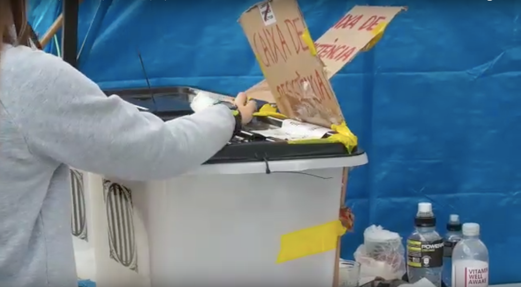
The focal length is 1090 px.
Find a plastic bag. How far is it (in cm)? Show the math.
Pixel: (381, 254)
Endpoints: (368, 227), (393, 278)
Span in the image = √((393 - 368)² + (278 - 227)²) = 57 px
Actual span ≈ 16.0 cm
Distance from the camera = focal length · actual span / span in the image = 1090 · 16.0 / 57 = 306.0 cm
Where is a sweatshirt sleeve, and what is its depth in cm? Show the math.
Pixel: (111, 128)
Endpoints: (25, 106), (214, 153)
Span in the image = √((214 - 25)² + (153 - 106)²) = 195 px
Actual span ≈ 37.3 cm
Distance from the camera = focal length · actual span / span in the image = 1090 · 37.3 / 195 = 208.5 cm
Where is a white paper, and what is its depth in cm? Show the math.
Pixel: (295, 131)
Endpoints: (251, 131), (331, 131)
Span in the image = 331 - 251 = 80 px
Actual span ≈ 18.0 cm
Distance from the camera = focal length · actual span / span in the image = 1090 · 18.0 / 80 = 245.2 cm
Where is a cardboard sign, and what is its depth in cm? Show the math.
Pixel: (342, 42)
Endpoints: (254, 98), (404, 7)
Span in the image = √((404 - 254)² + (98 - 7)²) = 175 px
Actual span ≈ 40.8 cm
Distance from the camera = focal length · actual span / span in the image = 1090 · 40.8 / 175 = 254.1 cm
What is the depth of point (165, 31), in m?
3.16
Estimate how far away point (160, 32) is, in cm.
315.8
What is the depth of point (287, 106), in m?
2.61
